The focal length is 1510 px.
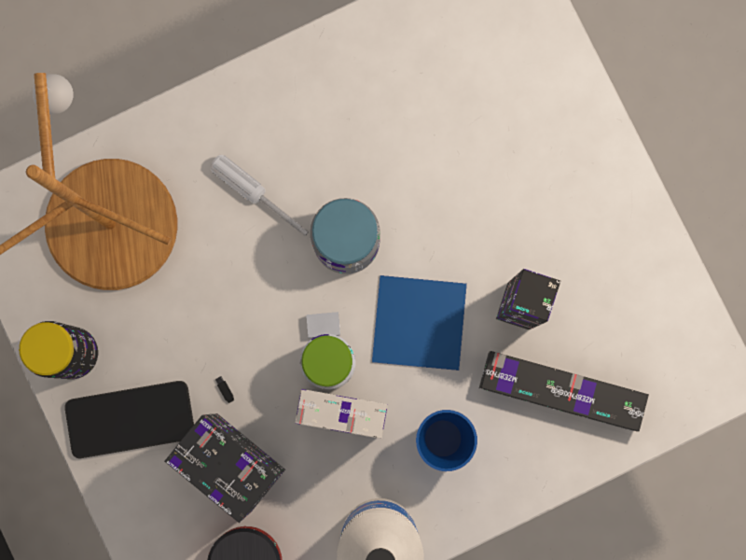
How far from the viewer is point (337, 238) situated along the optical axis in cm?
167.7

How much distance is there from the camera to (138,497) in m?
1.763

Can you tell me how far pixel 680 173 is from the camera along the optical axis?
2451 millimetres

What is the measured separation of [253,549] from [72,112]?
1.000m

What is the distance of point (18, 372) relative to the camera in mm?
2426

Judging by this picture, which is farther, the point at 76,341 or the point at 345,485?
the point at 345,485

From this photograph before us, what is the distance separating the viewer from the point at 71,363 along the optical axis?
64.66 inches

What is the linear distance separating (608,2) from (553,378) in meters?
0.948

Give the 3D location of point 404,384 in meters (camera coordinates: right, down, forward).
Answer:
(0.037, 0.122, 1.774)

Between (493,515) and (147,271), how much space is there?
49.4 centimetres

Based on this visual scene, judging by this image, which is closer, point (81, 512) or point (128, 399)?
point (128, 399)

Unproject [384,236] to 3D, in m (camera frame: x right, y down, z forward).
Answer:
(0.014, -0.051, 1.788)

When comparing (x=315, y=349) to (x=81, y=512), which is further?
(x=81, y=512)

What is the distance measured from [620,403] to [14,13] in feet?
4.198

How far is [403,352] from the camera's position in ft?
5.816

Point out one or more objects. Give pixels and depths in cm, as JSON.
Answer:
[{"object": "box", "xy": [563, 391], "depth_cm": 173.4}]

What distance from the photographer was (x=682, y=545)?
7.886 ft

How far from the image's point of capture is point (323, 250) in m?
1.676
